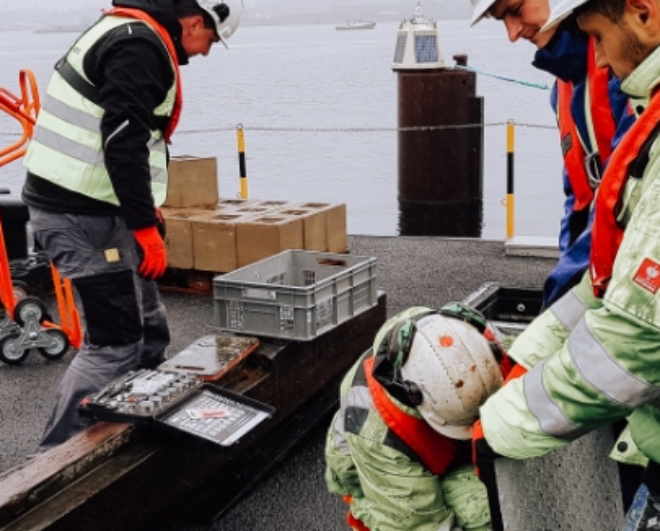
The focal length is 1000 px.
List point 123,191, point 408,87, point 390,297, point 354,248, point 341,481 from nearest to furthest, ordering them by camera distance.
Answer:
point 341,481, point 123,191, point 390,297, point 354,248, point 408,87

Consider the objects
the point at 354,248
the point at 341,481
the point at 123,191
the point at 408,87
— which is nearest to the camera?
the point at 341,481

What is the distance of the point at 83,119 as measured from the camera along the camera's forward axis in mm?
4003

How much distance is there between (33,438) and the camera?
4.68m

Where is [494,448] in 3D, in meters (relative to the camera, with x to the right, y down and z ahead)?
(0.30, 0.33, 1.77)

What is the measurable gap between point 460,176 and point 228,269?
18.0ft

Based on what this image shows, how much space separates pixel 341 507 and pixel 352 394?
3.70ft

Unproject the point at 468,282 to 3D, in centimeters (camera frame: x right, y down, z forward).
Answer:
(100, 12, 714)

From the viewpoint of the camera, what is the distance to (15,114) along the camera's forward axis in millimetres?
5681

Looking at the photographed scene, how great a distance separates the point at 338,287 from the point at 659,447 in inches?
110

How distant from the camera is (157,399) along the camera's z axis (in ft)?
11.6

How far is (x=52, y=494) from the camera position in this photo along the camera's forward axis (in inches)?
124

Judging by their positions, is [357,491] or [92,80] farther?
[92,80]

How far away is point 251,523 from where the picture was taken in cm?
370

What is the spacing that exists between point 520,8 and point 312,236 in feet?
13.2

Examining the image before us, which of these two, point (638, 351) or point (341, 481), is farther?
point (341, 481)

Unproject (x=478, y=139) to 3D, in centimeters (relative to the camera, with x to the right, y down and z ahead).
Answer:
(171, -145, 1152)

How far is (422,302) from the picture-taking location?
662cm

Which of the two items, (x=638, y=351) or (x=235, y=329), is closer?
(x=638, y=351)

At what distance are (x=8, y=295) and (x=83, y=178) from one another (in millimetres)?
1858

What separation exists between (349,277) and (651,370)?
9.78 ft

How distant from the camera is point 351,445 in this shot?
2781 mm

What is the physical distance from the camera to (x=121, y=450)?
11.2 feet
